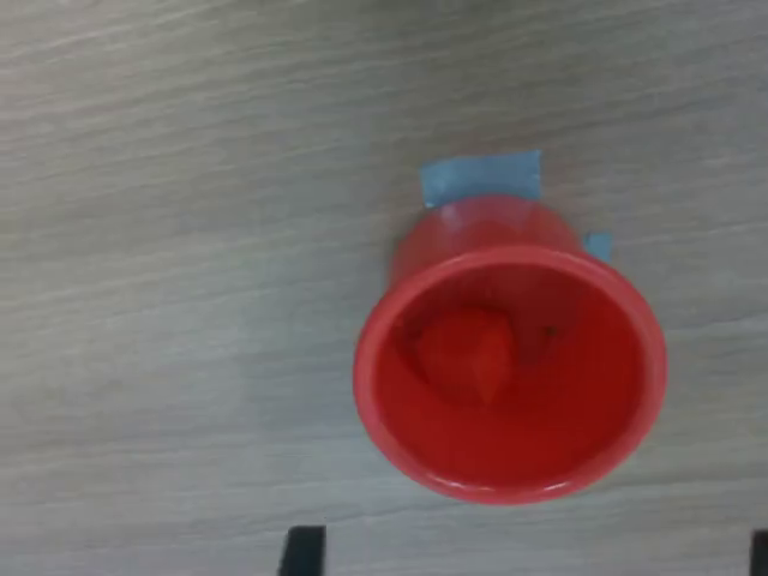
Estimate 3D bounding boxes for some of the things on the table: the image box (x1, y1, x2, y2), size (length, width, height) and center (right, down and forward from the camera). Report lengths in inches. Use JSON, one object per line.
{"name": "red cup", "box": [354, 196, 666, 504], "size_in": [3.6, 3.5, 3.0], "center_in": [1.5, 0.5, 10.1]}

